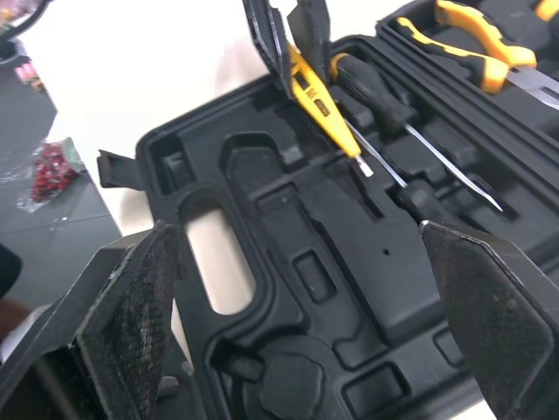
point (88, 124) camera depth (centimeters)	30
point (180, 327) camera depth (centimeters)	16
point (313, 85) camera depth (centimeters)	21
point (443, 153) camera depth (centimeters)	18
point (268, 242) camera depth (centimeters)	18
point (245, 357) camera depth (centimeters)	15
